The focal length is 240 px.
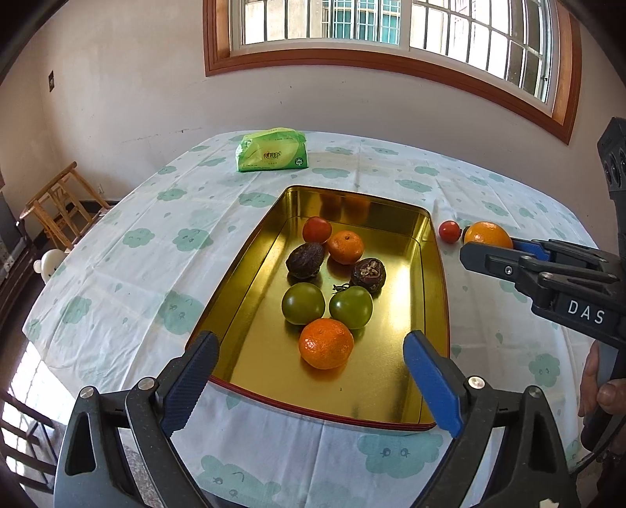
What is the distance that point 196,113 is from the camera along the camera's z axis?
82.5 cm

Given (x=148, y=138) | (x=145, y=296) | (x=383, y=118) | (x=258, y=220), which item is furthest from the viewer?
(x=148, y=138)

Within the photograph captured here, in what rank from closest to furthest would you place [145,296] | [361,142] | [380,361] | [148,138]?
[380,361]
[145,296]
[361,142]
[148,138]

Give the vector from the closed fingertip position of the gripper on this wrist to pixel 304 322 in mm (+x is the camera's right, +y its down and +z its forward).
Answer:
(-5, 12, 62)

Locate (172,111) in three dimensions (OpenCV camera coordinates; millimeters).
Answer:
(-655, -730, 824)

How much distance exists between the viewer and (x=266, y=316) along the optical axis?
0.703 feet

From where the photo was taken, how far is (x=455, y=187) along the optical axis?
16.28 inches

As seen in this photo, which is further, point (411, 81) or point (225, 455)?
point (411, 81)

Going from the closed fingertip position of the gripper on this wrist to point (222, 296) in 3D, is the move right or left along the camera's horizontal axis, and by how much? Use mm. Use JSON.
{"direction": "left", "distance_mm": 70}

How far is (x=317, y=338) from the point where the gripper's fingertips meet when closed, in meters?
0.04

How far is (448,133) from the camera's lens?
0.67 m

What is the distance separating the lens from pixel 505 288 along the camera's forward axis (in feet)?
0.77

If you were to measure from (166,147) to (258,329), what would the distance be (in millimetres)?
1237

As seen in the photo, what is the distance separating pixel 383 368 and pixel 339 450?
0.08m

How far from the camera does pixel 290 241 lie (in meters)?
0.29

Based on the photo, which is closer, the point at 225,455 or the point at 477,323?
the point at 225,455

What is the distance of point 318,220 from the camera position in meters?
0.27

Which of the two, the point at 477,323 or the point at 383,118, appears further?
the point at 383,118

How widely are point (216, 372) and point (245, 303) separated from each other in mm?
74

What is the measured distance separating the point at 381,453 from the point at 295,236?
24.7cm

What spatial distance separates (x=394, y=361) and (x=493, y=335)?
0.401 feet

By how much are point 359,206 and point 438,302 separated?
0.498ft

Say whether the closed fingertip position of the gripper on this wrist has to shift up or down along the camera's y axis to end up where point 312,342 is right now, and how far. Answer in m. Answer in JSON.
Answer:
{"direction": "down", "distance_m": 0.020}

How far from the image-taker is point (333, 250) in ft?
0.81

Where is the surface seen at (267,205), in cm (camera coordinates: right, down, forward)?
(-6.4, -8.7, 34.1)

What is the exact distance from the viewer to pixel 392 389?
167 mm

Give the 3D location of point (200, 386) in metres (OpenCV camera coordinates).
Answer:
(-0.046, 0.051, 0.084)
